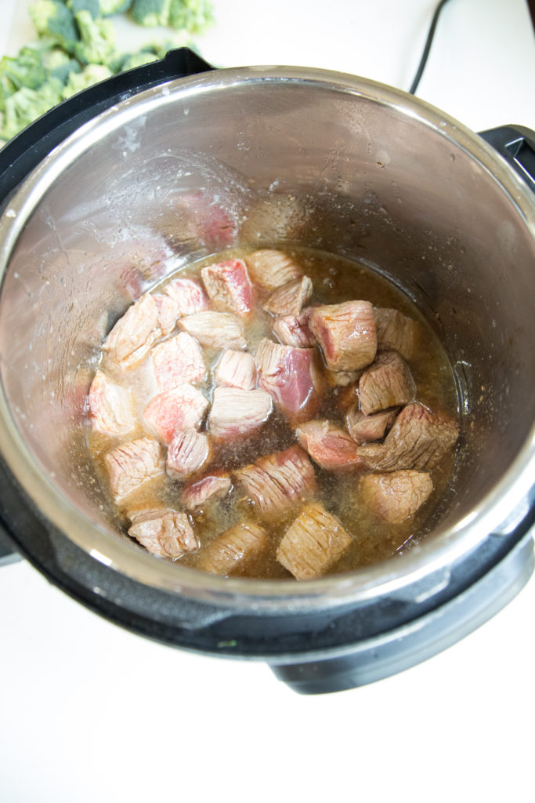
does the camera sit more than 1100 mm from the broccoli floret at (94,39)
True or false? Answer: false
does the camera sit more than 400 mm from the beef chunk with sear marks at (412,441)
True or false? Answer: true
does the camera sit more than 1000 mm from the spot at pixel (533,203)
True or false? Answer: false
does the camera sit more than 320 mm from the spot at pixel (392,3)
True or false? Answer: true
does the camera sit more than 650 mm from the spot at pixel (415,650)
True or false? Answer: false
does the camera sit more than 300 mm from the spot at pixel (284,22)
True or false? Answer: true
